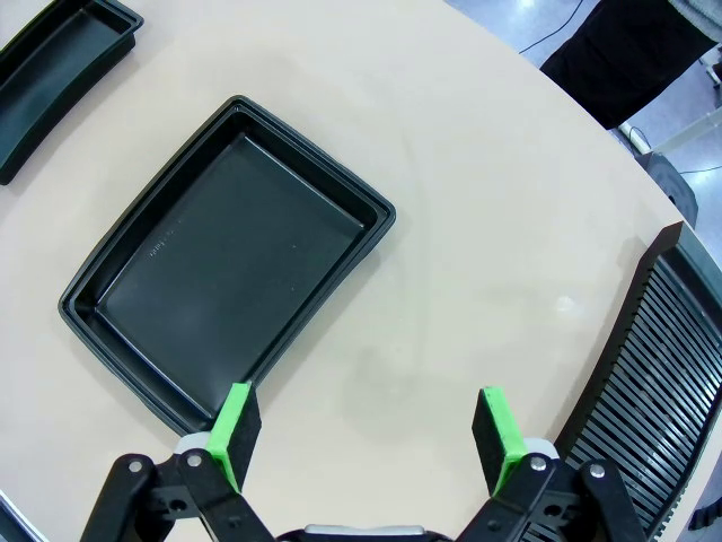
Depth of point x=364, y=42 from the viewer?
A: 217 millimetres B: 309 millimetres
B: 309 millimetres
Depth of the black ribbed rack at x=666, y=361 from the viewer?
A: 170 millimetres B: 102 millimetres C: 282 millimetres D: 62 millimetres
C: 282 millimetres
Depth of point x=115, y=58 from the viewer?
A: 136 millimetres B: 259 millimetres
B: 259 millimetres
